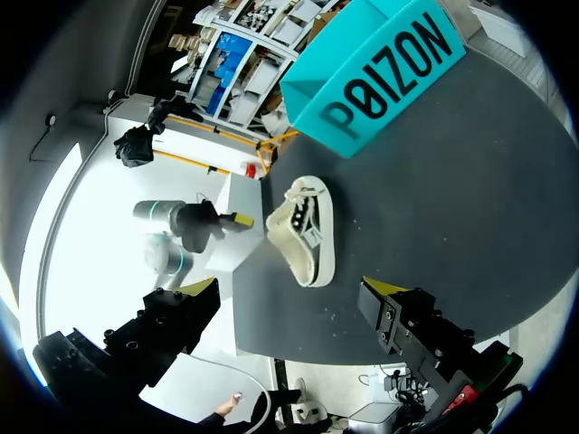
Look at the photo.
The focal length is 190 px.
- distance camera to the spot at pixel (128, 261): 122.3 centimetres
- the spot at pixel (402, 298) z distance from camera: 7.0 centimetres
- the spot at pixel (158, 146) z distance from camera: 196.1 centimetres
